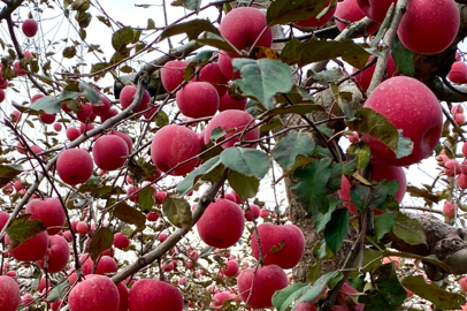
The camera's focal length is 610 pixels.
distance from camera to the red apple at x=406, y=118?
It's 60.9 centimetres away.
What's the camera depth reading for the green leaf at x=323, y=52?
Roughly 58.1 centimetres from the viewpoint.
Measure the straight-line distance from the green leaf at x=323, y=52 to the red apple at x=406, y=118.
Looks like 11.0 centimetres.
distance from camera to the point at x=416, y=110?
61.1 centimetres.
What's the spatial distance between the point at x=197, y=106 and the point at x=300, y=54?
Best guess: 22.8 centimetres.
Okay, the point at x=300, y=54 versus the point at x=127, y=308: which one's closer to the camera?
The point at x=300, y=54 is nearer the lens.
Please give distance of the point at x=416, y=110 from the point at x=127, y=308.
roughly 46.2 centimetres
